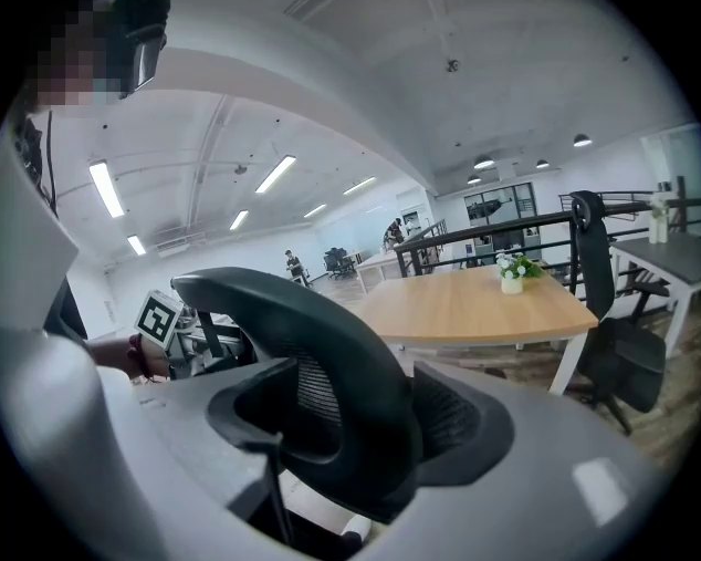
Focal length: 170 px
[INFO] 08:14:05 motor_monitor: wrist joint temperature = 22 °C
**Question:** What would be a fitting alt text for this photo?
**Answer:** Fisheye view of a bright office with a black office chair up close and desks beyond it.

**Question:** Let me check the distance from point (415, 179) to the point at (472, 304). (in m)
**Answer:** 3.86 m

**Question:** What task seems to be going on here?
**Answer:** Possibly moving or handling an office chair

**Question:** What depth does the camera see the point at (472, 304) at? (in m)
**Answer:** 0.69 m

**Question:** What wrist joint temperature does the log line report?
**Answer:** The log line reports a wrist joint temperature of 22 °C.

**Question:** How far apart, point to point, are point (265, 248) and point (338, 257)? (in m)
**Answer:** 2.73 m

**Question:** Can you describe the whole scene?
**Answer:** A wide fisheye view shows a bright indoor office with white walls and ceiling lights. A black chair part fills the foreground, with a wood-topped table holding a small potted plant behind it. Black railings, more desks and chairs, and a few people can be seen farther back.

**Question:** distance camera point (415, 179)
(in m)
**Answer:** 3.46 m

